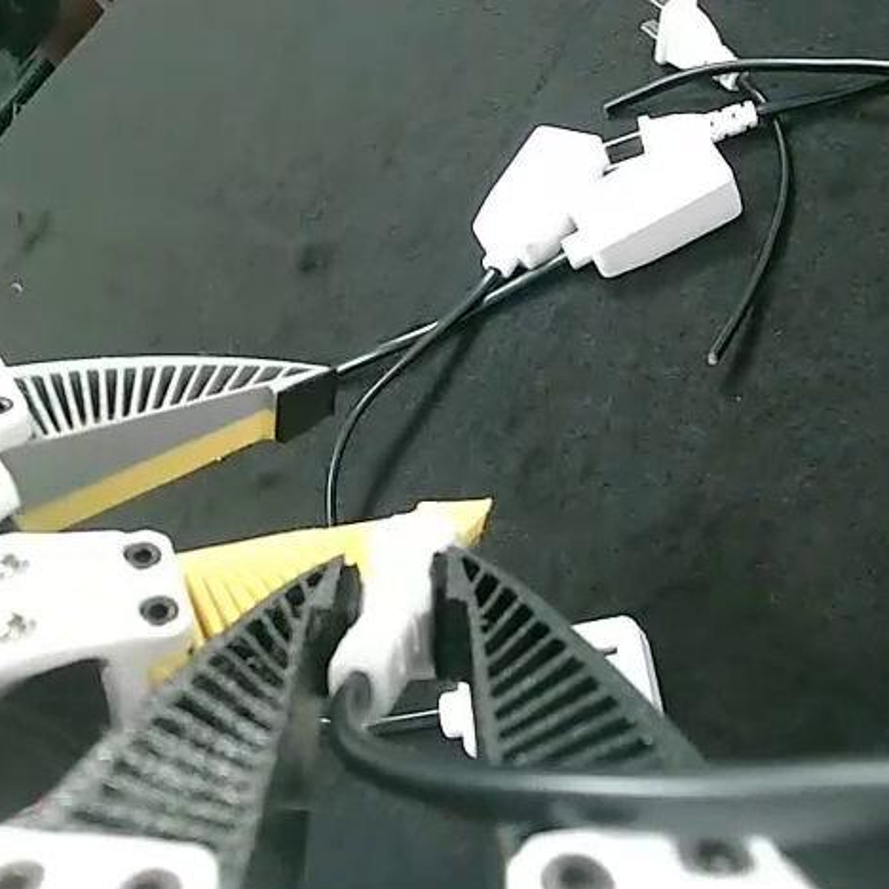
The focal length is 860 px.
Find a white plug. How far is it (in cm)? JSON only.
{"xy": [519, 226], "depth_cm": 30.2}
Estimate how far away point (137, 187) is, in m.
0.44
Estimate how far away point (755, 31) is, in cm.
30.8
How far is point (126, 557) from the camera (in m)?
0.13
